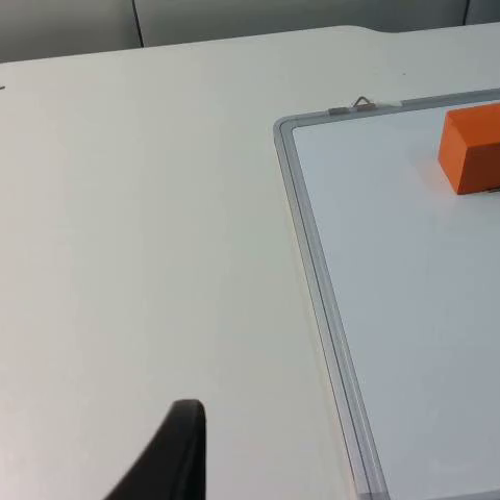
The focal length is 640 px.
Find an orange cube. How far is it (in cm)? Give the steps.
Pixel: (481, 149)
Endpoints: (476, 107), (489, 190)
Span in pixels = sqrt((489 - 476)^2 + (190 - 107)^2) = 84 px
True span ≈ 6.9 cm
Depth = focal length * true span / span in pixels = 640 * 6.9 / 84 = 52.6 cm
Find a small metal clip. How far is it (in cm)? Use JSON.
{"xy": [363, 104], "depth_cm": 63.6}
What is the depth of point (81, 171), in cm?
60.4
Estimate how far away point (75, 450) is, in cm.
41.6
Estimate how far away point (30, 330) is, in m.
0.483
